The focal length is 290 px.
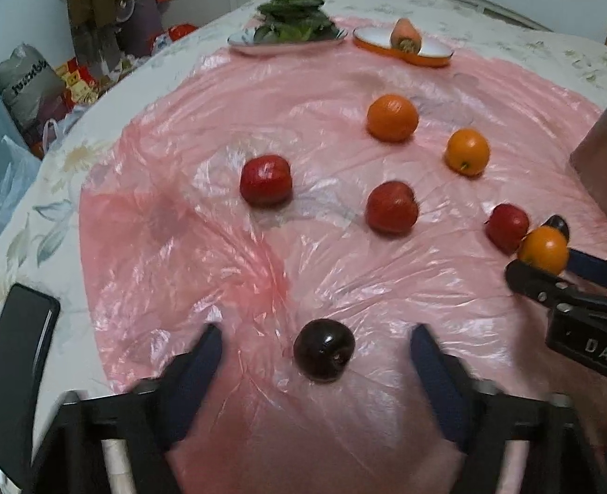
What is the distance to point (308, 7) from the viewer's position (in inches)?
12.63

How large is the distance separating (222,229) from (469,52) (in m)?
0.566

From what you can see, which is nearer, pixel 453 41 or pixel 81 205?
pixel 81 205

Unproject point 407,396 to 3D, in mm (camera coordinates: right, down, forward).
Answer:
(47, 68, 113)

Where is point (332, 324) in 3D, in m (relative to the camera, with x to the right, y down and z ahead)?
(0.013, 0.035, 0.126)

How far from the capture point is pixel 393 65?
31.6 centimetres

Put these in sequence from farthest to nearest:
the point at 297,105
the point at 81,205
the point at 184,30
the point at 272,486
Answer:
the point at 184,30
the point at 297,105
the point at 81,205
the point at 272,486

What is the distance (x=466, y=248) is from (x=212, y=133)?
21.5cm

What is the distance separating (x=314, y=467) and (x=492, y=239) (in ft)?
0.574

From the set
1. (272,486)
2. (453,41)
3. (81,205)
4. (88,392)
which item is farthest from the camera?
(453,41)

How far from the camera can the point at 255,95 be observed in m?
0.255

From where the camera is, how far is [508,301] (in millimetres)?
136

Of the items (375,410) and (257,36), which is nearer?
(375,410)

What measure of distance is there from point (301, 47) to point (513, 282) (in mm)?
373

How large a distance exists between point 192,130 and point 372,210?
0.566 feet

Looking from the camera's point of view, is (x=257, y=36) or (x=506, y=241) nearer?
(x=506, y=241)

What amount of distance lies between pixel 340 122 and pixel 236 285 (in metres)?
0.162

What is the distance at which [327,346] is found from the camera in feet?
0.398

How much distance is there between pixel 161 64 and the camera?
39.4 cm

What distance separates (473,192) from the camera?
7.60 inches

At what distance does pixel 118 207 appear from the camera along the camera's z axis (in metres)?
0.182

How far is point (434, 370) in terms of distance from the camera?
8.6 cm

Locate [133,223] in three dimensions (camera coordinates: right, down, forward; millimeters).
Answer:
(-118, -16, 175)
